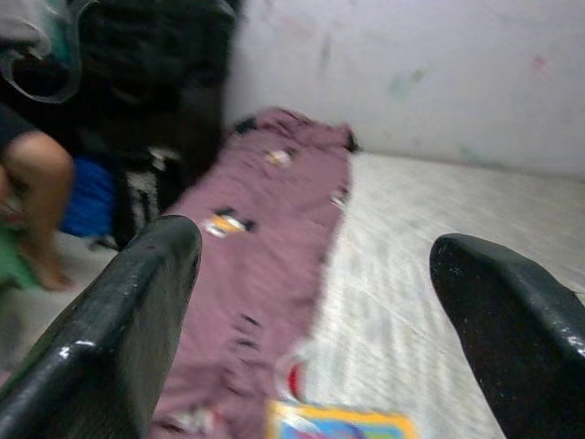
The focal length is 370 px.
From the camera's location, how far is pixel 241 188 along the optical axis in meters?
1.023

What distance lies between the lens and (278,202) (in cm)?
95.5

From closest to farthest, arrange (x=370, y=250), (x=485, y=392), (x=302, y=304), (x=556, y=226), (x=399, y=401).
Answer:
1. (x=485, y=392)
2. (x=399, y=401)
3. (x=302, y=304)
4. (x=370, y=250)
5. (x=556, y=226)

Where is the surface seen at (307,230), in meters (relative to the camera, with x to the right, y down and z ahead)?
(0.031, 0.026, 0.833)

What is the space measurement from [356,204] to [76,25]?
949 millimetres

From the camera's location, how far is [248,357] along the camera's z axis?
0.519 m

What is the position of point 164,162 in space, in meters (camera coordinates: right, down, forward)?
(-0.445, -0.195, 1.278)

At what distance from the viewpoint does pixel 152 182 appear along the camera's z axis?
1.311 m

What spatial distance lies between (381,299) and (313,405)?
10.35 inches

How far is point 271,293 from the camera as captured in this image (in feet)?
2.124

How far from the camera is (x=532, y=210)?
1095mm

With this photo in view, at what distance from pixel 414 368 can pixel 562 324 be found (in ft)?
1.806

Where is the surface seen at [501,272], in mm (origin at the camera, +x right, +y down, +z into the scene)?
(41, 10, 73)

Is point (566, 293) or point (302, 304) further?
point (302, 304)

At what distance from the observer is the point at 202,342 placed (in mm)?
537

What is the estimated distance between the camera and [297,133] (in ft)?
4.548

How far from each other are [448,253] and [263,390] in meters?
0.438

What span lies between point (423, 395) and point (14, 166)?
1002 mm

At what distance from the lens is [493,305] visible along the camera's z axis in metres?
0.075

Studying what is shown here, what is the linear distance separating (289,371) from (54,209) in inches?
33.62

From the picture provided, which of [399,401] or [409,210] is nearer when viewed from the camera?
[399,401]

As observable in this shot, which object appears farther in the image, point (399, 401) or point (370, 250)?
point (370, 250)

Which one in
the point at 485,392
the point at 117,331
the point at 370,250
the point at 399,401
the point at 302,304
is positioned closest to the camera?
the point at 117,331
